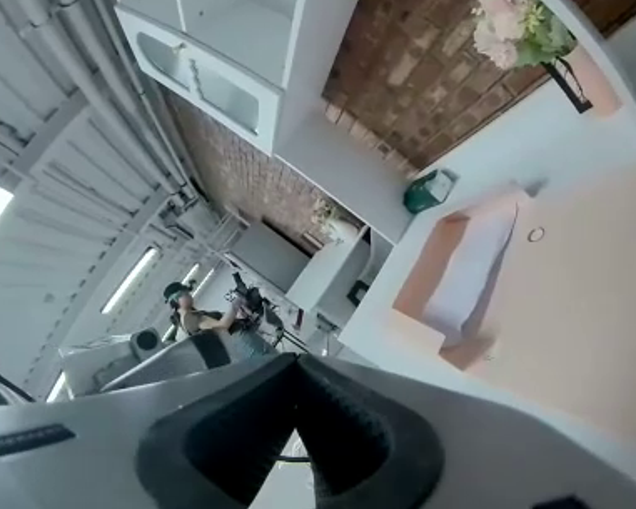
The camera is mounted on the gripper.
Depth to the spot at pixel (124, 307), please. About 3836 mm.
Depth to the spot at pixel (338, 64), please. About 671 mm.
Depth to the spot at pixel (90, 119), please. About 1416 mm.
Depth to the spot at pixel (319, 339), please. About 3057 mm.
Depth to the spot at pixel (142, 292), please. About 4062 mm.
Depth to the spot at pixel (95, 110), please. About 1286 mm.
